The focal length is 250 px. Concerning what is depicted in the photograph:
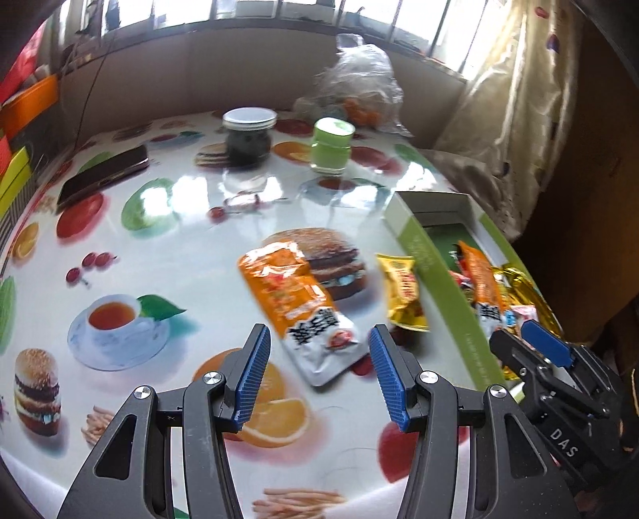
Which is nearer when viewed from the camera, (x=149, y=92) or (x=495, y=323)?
(x=495, y=323)

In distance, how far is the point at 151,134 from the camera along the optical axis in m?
0.323

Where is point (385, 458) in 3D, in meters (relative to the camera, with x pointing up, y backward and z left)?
(-0.132, -0.128, -0.047)

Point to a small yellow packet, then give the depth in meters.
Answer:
(403,294), 0.189 meters

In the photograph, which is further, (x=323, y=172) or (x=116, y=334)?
(x=323, y=172)

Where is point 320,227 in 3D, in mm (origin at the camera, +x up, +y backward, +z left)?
(41, -244, -3)

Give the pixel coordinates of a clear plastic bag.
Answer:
(360, 84)

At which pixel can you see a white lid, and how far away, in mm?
[249, 118], 261 mm

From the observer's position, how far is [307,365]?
0.158m

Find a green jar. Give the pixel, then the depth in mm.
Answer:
[332,146], 278 mm

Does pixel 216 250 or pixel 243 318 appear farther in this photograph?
pixel 216 250

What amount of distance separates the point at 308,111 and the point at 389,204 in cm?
29.9

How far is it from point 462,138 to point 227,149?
0.673 meters

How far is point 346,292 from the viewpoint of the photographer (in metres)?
0.203

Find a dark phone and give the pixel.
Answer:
[104,176]

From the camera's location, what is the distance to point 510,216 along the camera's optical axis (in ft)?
1.705

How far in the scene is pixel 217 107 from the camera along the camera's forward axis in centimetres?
42.4

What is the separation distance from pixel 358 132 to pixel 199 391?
0.493 m

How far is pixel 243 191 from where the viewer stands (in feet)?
0.850

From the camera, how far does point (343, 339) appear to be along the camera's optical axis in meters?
0.170

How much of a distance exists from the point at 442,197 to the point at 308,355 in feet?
0.834

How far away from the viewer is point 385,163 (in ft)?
1.203
